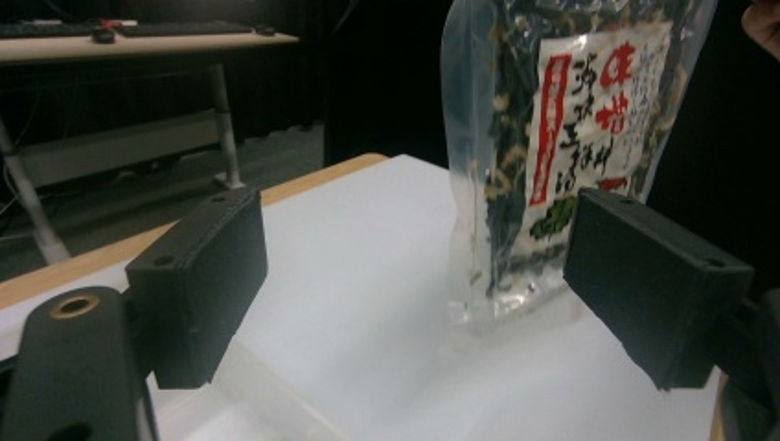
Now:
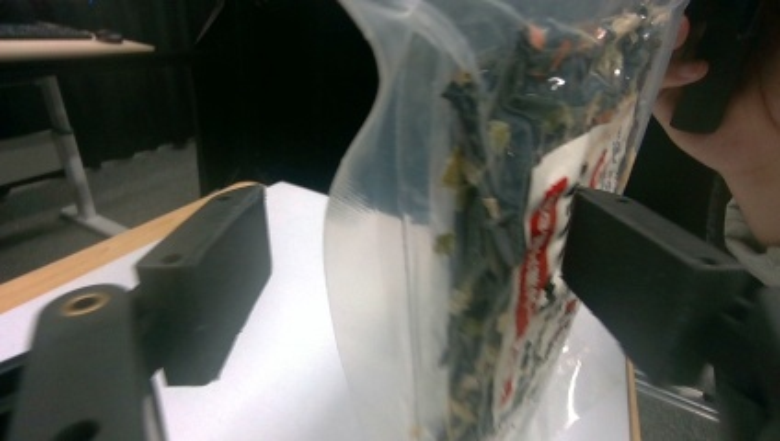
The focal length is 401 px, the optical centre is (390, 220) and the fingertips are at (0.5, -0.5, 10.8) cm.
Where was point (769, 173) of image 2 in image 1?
out of view
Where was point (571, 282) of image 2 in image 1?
[636, 176]
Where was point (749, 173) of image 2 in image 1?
out of view
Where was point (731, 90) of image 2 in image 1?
out of view
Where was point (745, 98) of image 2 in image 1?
out of view
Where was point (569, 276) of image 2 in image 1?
[637, 176]
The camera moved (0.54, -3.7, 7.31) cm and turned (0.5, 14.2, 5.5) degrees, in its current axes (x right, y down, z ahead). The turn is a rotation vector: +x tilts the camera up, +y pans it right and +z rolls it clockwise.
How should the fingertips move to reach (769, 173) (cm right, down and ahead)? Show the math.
In image 1: out of view, so can't triangulate
Estimated depth ≈ 23.9 cm
Right of the camera ≈ 22.9 cm
Down from the camera ≈ -2.8 cm
Offset = (right, down, depth) − fingertips = (22.9, -2.8, 23.9) − (0.5, -0.5, 10.8) = (22.4, -2.3, 13.1) cm
Between the fingers? no
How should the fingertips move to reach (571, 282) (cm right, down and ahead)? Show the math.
In image 1: (636, 176)
Lens distortion: small
With the camera's turn undone = (636, 176) rotated by (-0.5, -14.2, -5.5) degrees = (511, 168)
Shift in y = 168 − 282 = -114 px
Pixels from centre = 168 − 220 = -52 px
Depth = (focal length × move down − pixels from centre × move ahead) ÷ shift = (401 × (-3.7) − (-52) × 7.31) ÷ (-114) = (-1483.7 − (-380.12)) ÷ (-114) = -1103.58 ÷ (-114) = 9.7 cm
Right of the camera = (x − centre x) × depth ÷ focal length = (571 − 390) × 9.7 ÷ 401 = 4.4 cm
Down from the camera = (y − centre y) × depth ÷ focal length = (282 − 220) × 9.7 ÷ 401 = 1.5 cm
Offset = (right, down, depth) − fingertips = (4.4, 1.5, 9.7) − (0.5, -0.5, 10.8) = (3.9, 2.0, -1.1) cm
Between the fingers? maybe
